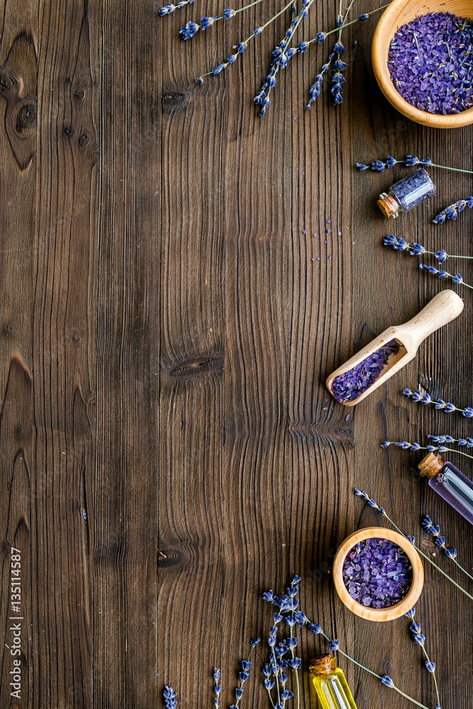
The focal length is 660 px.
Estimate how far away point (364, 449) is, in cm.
55.7
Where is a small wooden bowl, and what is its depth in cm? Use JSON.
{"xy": [408, 595], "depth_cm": 51.2}
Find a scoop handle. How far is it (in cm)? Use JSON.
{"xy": [432, 317], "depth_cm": 53.0}
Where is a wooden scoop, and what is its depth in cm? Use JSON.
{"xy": [404, 339], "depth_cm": 52.4}
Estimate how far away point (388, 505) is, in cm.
55.5
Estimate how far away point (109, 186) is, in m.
0.558
